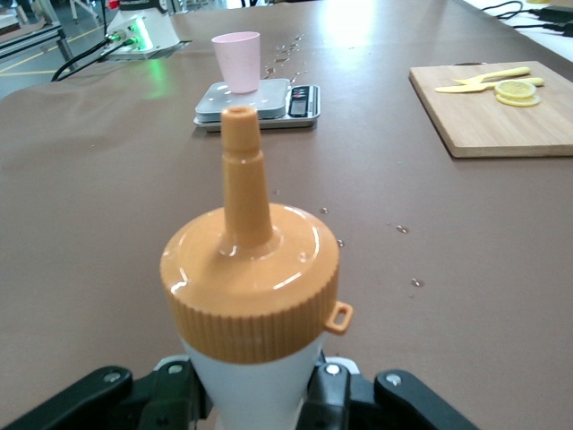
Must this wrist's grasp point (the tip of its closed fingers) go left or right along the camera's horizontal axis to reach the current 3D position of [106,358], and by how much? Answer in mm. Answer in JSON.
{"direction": "left", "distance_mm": 130}

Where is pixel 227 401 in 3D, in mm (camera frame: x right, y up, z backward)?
(-19, -57, -106)

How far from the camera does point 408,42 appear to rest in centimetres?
89.0

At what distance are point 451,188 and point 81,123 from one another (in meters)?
0.641

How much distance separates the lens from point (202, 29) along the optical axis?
1240 mm

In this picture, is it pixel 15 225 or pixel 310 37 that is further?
pixel 310 37

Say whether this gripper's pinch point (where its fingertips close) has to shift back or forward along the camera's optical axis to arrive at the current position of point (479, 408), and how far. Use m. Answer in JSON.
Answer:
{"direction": "forward", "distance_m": 0.056}

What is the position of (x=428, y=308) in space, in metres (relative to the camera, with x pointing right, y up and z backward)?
(0.113, -0.075, -0.279)

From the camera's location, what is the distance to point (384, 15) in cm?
117.1

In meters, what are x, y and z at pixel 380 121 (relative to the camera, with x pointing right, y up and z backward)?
(0.146, 0.151, -0.549)

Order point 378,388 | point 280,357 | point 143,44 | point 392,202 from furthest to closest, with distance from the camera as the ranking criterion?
point 143,44
point 392,202
point 378,388
point 280,357

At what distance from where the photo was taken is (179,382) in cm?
11.3

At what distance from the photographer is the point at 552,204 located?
0.365 m

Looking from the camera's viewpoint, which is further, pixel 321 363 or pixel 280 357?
pixel 321 363

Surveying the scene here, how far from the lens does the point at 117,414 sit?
0.338 ft

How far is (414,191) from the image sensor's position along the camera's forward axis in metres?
0.402

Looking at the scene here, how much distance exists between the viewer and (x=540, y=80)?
0.564 m

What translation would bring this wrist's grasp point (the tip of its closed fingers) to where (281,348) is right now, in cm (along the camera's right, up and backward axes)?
(0.9, 2.6, 7.5)

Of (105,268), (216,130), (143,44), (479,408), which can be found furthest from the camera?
(143,44)

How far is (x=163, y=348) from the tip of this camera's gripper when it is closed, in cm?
14.4

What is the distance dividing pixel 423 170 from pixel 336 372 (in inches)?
14.51

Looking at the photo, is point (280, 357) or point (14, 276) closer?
point (280, 357)

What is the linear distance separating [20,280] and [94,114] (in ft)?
1.454

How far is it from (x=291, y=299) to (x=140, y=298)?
269 millimetres

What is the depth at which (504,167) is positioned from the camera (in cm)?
42.3

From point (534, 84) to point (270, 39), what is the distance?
0.721 m

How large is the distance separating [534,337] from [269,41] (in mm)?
993
